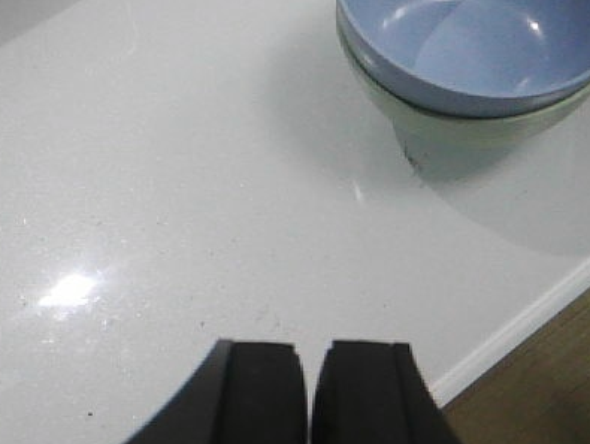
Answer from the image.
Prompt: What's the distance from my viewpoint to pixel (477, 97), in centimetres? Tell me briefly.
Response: Pixel (477, 97) is at a depth of 29.5 centimeters.

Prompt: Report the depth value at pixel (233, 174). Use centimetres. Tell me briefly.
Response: The photo places pixel (233, 174) at a depth of 38.1 centimeters.

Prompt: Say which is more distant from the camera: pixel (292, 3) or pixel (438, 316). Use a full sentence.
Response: In terms of distance to the camera, between pixel (292, 3) and pixel (438, 316) the larger belongs to pixel (292, 3).

